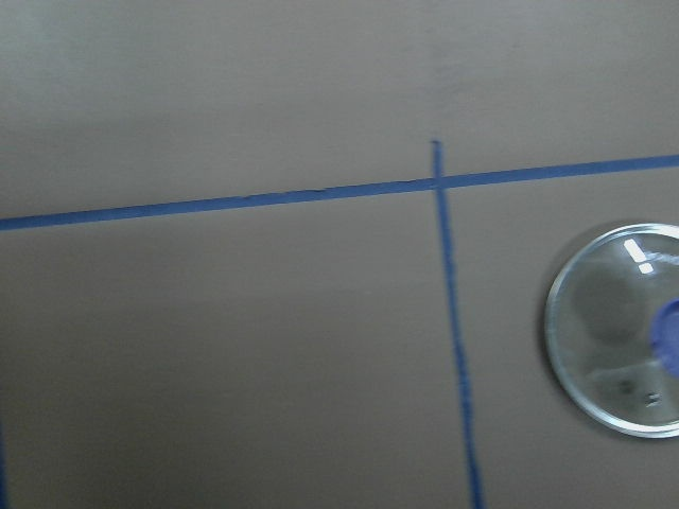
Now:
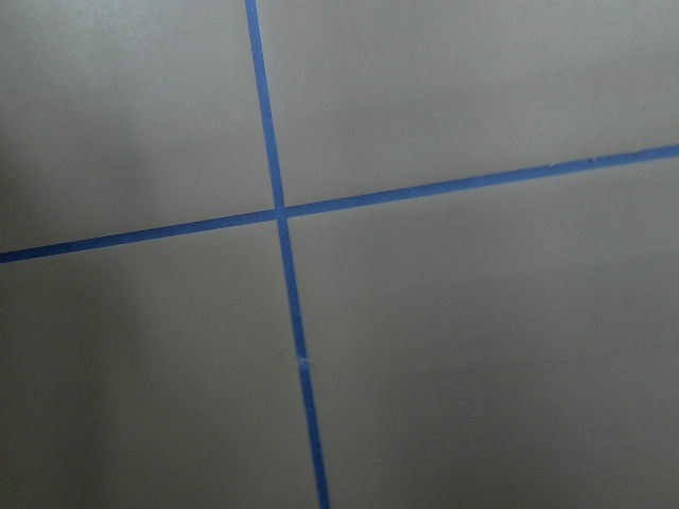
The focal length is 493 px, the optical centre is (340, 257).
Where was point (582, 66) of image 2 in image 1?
[279, 102]
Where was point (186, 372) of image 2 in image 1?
out of view
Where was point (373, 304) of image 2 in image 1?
[61, 328]
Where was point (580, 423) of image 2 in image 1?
[257, 455]
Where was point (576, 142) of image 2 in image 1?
[269, 176]
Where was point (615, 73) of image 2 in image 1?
[309, 112]
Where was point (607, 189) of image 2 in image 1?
[295, 223]
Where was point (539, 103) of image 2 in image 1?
[236, 134]
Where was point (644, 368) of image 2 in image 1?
[320, 401]
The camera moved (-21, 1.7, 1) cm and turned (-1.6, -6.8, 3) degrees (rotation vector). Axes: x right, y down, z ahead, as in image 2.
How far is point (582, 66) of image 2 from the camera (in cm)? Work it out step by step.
In image 1: (279, 102)
Lens distortion: small
Without the rotation = (279, 102) rotated by (1.6, 6.8, -3) degrees = (329, 90)
Disparity in x = 329 - 582 = -253 px
Pixels from centre = 329 - 340 = -11 px
Depth = (focal length · move right - pixels from centre · move ahead) / disparity = (493 · (-21) - (-11) · 1) / (-253) = (-10353 - (-11)) / (-253) = -10342 / (-253) = 40.9 cm
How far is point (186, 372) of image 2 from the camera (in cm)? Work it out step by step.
In image 1: out of view, so can't triangulate
Depth by eye ≈ 45.4 cm
